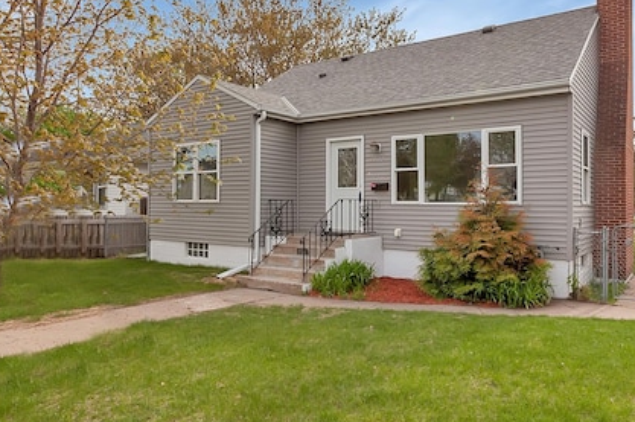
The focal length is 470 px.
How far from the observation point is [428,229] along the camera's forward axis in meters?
9.52

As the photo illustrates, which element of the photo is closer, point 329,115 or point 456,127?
point 456,127

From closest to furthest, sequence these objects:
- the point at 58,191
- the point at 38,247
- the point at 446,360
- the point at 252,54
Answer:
1. the point at 446,360
2. the point at 58,191
3. the point at 38,247
4. the point at 252,54

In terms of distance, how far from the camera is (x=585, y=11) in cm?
1034

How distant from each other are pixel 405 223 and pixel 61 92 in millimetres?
6497

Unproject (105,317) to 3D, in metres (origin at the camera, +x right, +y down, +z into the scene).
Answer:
(-3.04, 1.56, 7.22)

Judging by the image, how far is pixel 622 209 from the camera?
9.50m

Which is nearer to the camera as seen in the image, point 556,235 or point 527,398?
point 527,398

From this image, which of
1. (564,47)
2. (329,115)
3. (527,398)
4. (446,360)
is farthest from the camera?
(329,115)

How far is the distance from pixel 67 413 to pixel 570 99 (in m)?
8.43

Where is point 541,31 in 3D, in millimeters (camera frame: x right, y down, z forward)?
(5203, -4167, 10400)

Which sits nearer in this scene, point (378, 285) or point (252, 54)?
point (378, 285)

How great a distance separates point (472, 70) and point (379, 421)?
8.50 m

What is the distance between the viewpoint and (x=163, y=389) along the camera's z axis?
14.0ft

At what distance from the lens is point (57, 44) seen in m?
7.83

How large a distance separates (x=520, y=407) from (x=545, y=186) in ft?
19.1

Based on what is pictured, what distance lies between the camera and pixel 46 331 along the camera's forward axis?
6.53 m

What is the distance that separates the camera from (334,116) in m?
11.0

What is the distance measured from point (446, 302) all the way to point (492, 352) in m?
3.26

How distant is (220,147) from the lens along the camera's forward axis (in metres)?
11.7

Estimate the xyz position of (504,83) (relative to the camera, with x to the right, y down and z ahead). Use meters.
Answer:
(3.62, -2.46, 8.69)

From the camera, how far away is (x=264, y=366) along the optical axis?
4.64m

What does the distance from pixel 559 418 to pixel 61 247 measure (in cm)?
1431
